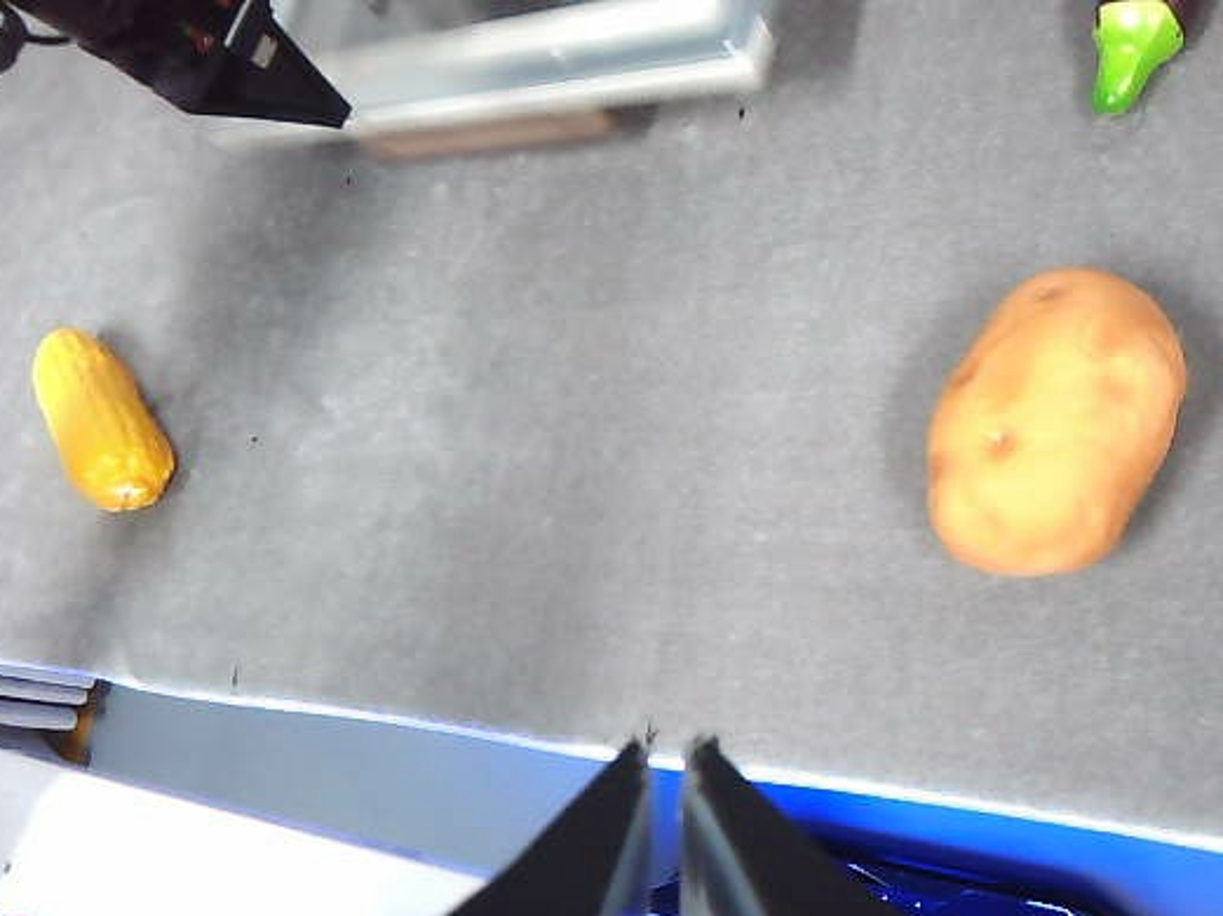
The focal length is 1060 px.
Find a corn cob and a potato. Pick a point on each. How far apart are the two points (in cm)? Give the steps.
Corn cob: at (104, 421), depth ~ 52.2 cm
Potato: at (1057, 421), depth ~ 28.4 cm
Gap across the image ~ 38.4 cm
Depth gap = 52.2 - 28.4 = 23.8 cm
Distance = sqrt(gap across the image**2 + depth gap**2) = sqrt(38.4**2 + 23.8**2) = 45.2 cm
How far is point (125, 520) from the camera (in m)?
0.552
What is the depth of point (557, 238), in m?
0.459
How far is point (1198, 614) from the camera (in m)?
0.311
